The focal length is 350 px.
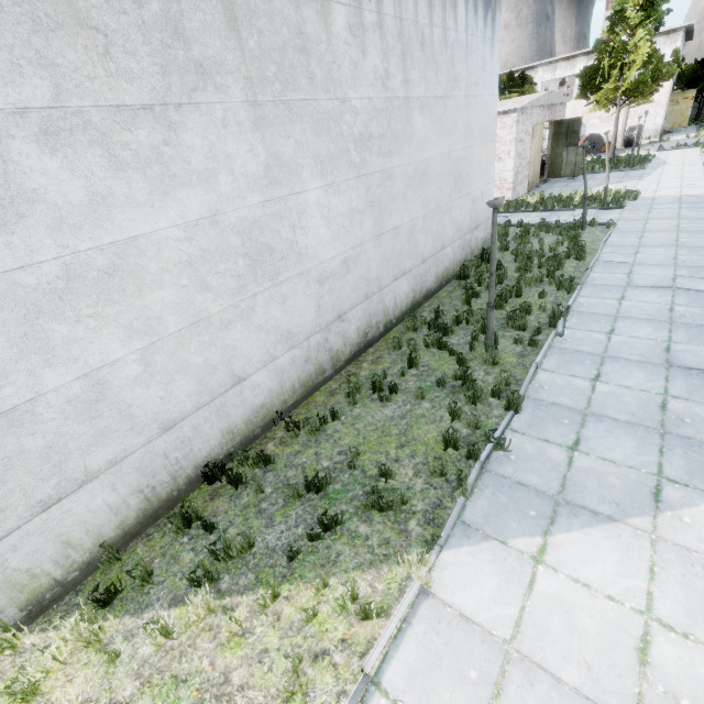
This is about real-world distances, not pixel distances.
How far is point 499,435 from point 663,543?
7.30ft

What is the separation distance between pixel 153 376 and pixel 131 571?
2.66 m

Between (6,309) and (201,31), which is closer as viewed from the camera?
(6,309)

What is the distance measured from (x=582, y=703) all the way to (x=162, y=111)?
25.0 feet

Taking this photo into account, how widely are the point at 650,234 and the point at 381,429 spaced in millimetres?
13802

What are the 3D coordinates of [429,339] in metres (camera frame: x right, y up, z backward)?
(1.89, 0.31, -8.59)

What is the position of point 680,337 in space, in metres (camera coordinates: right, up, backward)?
(6.91, 0.31, -7.41)

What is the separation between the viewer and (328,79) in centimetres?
632

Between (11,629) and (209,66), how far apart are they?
296 inches

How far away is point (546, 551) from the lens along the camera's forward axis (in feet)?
13.8

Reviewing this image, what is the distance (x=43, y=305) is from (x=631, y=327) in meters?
10.6

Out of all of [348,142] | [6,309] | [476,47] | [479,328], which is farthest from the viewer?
[476,47]

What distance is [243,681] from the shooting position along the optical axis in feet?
11.7

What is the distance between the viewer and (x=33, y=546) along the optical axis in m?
4.26

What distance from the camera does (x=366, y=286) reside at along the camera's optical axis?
8.45 metres

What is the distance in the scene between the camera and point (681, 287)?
29.9 feet

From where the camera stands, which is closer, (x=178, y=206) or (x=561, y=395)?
(x=178, y=206)

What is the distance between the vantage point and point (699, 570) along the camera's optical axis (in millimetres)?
3787

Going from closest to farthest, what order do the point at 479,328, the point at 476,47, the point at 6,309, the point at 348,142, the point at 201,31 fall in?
the point at 6,309
the point at 201,31
the point at 348,142
the point at 479,328
the point at 476,47

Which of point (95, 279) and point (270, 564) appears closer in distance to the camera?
point (95, 279)

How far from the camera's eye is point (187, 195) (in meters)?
4.84

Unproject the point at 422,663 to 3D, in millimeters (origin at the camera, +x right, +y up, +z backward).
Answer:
(701, -3080, -3477)

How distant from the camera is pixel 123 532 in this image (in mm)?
5078
